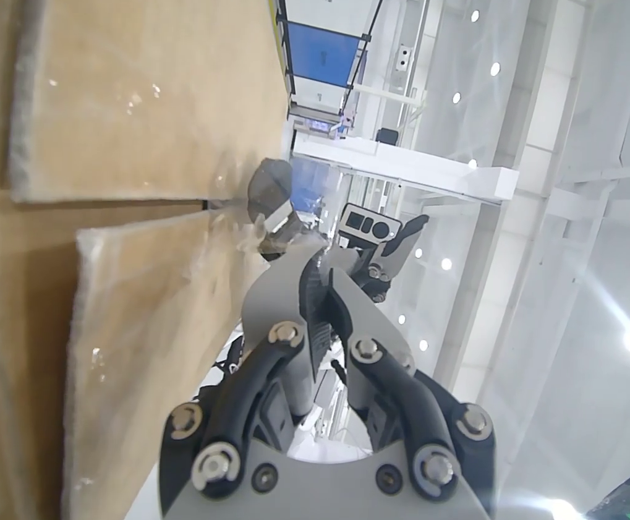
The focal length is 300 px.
**What distance separates the point at 506,221 from the point at 517,281, in m?**
1.51 m

**depth from camera for the point at 517,281
I need it in m.**
7.01 m

**Of the two, the point at 600,36 and the point at 534,9, which one is farther back?**
the point at 534,9

**Work out how far the point at 559,17 is from the camera's viewpoint. I need it in m.**
5.84 m

**Would you say the point at 627,141 sits under 10 m away from the camera?**
yes

